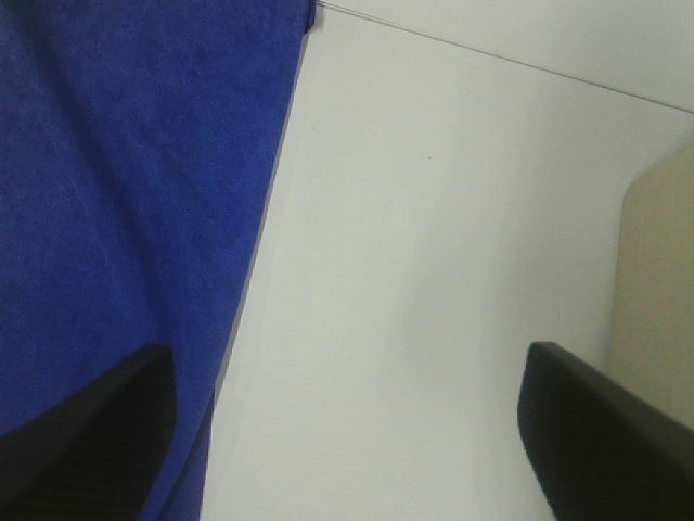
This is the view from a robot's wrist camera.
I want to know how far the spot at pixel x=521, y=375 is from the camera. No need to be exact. 0.39 m
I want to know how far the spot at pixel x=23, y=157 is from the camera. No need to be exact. 0.38 m
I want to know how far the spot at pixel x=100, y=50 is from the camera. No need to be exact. 0.39 m
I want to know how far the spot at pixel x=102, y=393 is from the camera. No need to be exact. 0.09 m
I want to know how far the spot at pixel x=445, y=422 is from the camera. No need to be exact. 0.39 m
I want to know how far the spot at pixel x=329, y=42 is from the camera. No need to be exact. 0.40 m
